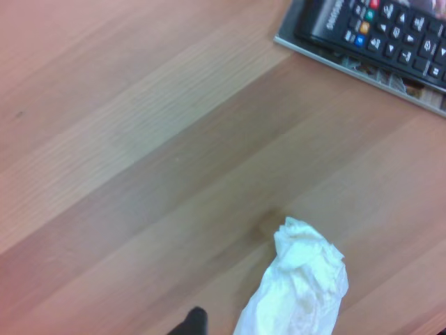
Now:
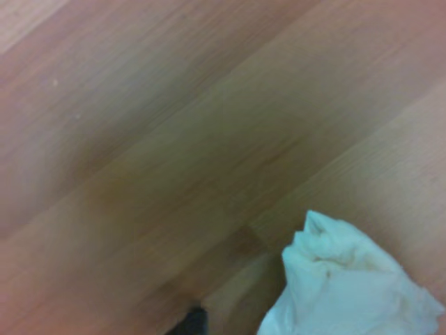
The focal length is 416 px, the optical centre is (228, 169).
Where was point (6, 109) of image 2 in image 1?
[148, 184]
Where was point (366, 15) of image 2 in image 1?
[304, 144]
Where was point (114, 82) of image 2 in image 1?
[194, 172]
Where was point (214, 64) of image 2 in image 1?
[238, 165]
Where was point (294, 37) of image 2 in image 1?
[272, 154]
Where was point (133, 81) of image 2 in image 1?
[202, 172]
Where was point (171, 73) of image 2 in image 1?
[218, 169]
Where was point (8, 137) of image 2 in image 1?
[147, 196]
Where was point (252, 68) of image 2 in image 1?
[254, 167]
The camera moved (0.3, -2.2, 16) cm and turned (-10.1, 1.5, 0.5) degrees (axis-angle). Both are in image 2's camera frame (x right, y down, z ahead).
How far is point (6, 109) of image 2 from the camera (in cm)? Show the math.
Match in image 1: (148, 184)
Lens distortion: small
With the camera's turn undone = (148, 184) rotated by (10.1, -1.5, -0.5) degrees = (136, 111)
Disparity in x = 136 - 6 = 130 px
Pixels from centre = 136 - 228 = -92 px
Depth = (focal length * move right - pixels from centre * move ahead) / disparity = (416 * 0.3 - (-92) * 16) / 130 = (124.8 - (-1472)) / 130 = 1596.8 / 130 = 12.3 cm
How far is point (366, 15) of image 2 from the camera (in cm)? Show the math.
Match in image 1: (304, 144)
Lens distortion: small
With the camera's turn undone = (304, 144) rotated by (10.1, -1.5, -0.5) degrees = (294, 68)
Disparity in x = 294 - 366 = -72 px
Pixels from centre = 294 - 228 = 66 px
Depth = (focal length * move right - pixels from centre * move ahead) / disparity = (416 * 0.3 - 66 * 16) / (-72) = (124.8 - 1056) / (-72) = -931.2 / (-72) = 12.9 cm
